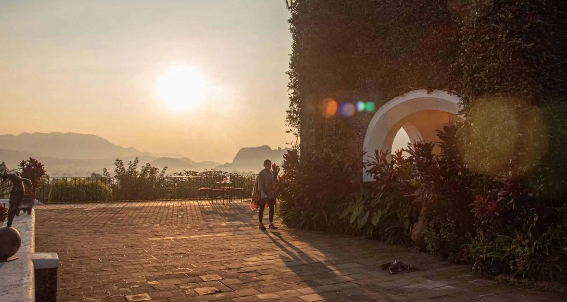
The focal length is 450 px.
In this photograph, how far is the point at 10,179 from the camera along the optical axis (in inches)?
304

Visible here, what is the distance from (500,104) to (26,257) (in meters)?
7.06

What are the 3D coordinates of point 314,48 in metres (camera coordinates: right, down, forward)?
(0.98, -3.18, 13.88)

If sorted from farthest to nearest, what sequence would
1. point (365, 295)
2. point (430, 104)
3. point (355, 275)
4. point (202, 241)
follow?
point (430, 104) → point (202, 241) → point (355, 275) → point (365, 295)

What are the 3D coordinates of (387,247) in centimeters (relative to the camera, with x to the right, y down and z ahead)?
(203, 188, 881)

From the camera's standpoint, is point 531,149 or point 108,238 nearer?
point 531,149

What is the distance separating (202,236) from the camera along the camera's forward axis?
9874 mm

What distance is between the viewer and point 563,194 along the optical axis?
21.2 ft

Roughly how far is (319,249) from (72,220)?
778 cm

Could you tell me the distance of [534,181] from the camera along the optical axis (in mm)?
6493

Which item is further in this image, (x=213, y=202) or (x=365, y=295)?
(x=213, y=202)

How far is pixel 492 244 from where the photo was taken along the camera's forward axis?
662 cm

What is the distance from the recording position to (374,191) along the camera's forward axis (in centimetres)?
984

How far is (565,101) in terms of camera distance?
22.6 ft

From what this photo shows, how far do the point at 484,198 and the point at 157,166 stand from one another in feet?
66.7

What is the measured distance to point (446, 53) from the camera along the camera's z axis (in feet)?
35.2

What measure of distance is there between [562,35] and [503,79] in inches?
51.4

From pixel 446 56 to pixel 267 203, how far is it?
6663 millimetres

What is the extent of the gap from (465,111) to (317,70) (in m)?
6.53

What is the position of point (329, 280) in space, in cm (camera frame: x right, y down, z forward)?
(62, 176, 611)

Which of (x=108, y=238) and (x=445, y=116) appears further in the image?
(x=445, y=116)

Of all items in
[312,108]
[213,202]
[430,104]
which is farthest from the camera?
[213,202]

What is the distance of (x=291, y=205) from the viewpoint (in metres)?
12.0
